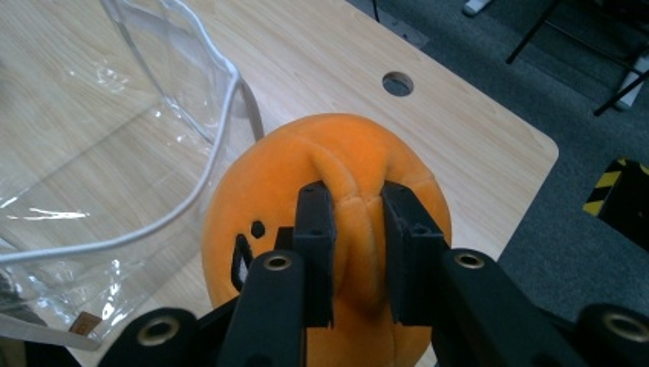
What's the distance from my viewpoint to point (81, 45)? 473 millimetres.
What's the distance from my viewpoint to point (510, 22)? 1527 millimetres.
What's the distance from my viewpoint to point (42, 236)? 363 millimetres.
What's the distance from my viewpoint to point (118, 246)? 366 millimetres.
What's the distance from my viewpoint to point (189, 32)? 293 millimetres.
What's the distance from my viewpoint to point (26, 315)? 331 millimetres.
